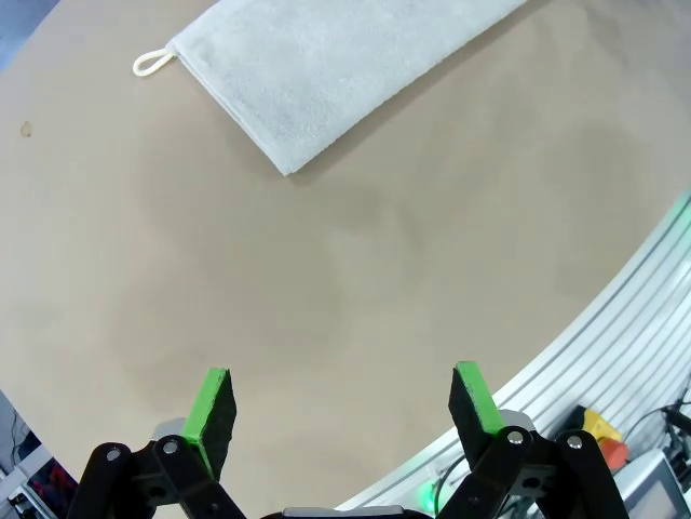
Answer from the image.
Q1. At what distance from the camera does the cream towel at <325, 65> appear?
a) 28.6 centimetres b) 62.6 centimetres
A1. a

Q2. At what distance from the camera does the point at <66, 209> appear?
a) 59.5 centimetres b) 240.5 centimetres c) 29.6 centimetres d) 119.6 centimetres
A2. c

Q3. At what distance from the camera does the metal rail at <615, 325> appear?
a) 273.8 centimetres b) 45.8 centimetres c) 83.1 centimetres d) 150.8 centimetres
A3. b

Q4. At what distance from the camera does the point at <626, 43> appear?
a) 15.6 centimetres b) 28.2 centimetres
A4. b

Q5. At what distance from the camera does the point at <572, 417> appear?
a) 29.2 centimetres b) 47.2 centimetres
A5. b

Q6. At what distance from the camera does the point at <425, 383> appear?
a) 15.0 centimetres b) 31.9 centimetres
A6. b

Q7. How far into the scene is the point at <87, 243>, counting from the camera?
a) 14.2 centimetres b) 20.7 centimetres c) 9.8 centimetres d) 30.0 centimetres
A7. d

